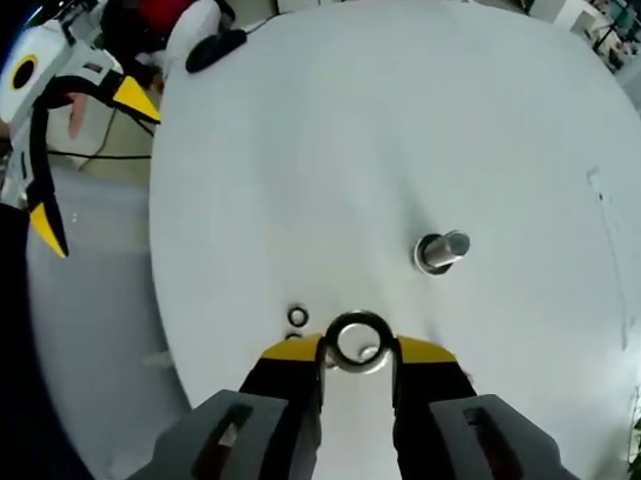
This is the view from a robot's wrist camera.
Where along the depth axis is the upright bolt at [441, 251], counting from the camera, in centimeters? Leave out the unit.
14.8

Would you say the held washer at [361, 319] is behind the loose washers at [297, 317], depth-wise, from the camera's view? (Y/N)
N

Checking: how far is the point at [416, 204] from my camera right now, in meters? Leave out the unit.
0.212

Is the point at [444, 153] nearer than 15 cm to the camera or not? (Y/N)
N

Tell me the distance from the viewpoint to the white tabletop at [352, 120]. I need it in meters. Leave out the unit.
0.237

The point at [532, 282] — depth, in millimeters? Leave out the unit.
180

